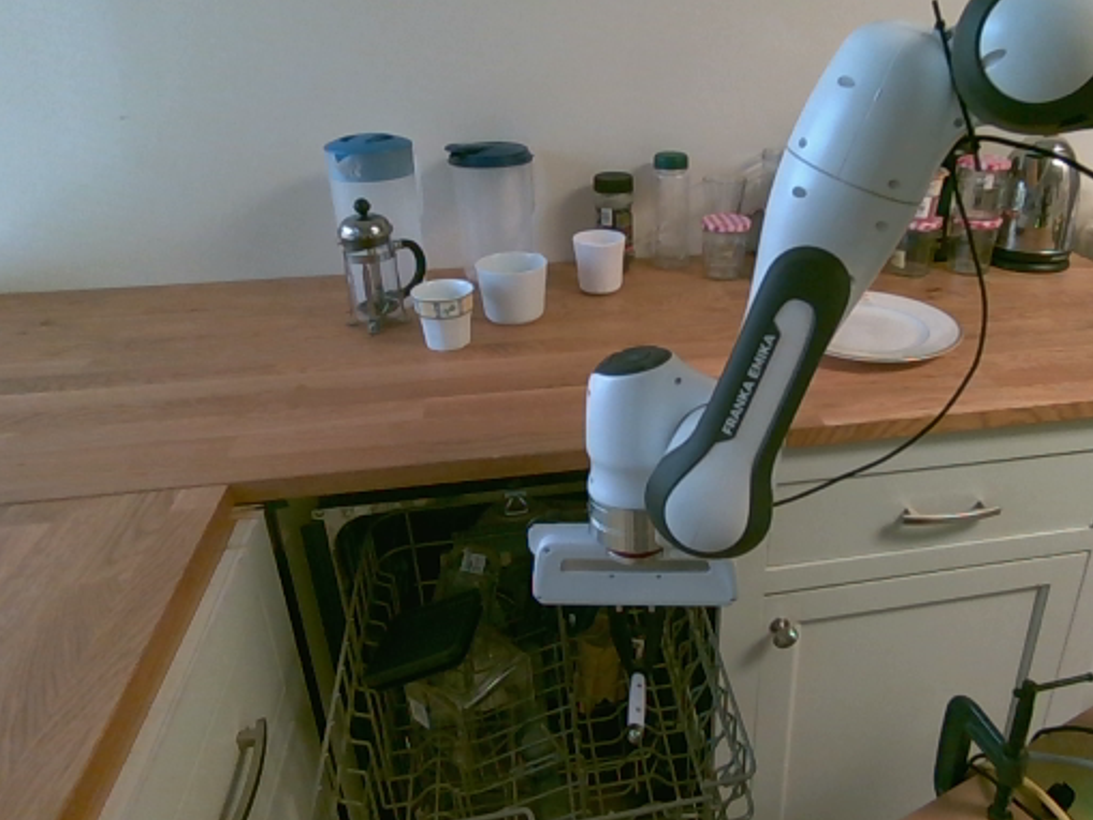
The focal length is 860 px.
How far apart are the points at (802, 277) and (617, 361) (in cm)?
20.9
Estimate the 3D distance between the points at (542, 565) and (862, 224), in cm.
43.7
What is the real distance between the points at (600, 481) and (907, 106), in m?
0.40
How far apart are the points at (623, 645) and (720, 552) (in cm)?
25.1
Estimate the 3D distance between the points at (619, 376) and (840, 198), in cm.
23.7
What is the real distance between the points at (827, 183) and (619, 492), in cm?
32.4
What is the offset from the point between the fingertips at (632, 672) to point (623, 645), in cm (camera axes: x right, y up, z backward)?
-0.8, 3.7, 2.5
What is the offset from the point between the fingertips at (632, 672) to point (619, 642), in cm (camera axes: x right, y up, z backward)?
-1.2, 3.9, 2.6
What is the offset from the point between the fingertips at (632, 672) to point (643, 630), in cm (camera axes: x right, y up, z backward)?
1.1, 5.4, 3.3
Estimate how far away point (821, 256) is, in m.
0.61
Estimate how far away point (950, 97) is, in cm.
59.9
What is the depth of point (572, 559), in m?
0.82
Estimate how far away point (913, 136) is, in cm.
59.7
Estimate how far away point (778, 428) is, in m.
0.63
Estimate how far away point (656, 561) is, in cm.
81.7
